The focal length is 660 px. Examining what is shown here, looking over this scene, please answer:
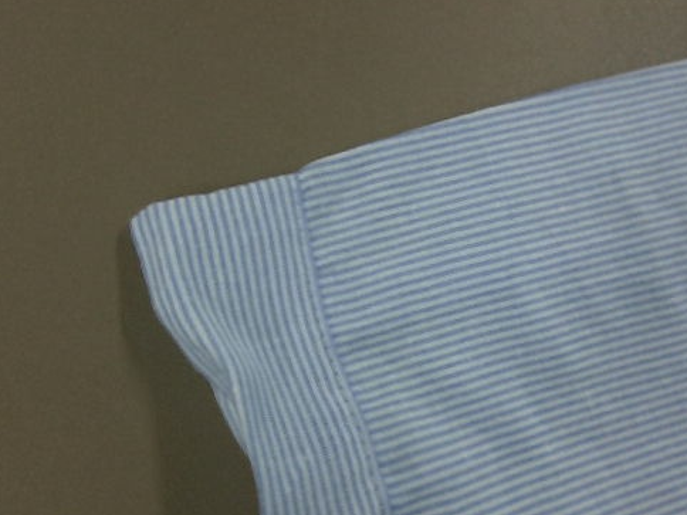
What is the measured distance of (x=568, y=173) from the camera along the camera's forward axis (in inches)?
7.31

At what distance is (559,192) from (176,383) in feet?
0.374

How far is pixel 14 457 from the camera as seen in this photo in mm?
151

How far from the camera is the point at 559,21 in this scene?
0.633 feet

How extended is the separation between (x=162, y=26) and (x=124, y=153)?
35 mm

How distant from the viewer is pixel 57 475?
0.499 ft

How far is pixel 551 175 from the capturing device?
18.5 centimetres

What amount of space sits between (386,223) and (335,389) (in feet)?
0.147

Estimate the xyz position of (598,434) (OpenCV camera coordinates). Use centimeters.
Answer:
(6.7, 4.7, 17.5)

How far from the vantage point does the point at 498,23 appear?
0.621 feet

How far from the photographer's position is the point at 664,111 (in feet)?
0.638

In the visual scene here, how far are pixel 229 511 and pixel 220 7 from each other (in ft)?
0.423

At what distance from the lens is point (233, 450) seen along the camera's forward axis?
0.525ft

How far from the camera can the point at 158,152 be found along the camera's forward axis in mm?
167

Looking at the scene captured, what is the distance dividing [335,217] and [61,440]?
0.283 feet

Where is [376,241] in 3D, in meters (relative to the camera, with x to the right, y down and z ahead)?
(0.009, -0.004, 0.171)

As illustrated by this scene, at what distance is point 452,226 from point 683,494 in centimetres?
9.4

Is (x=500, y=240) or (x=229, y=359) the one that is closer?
(x=229, y=359)

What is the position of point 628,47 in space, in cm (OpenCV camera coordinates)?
(8.1, -6.0, 19.6)
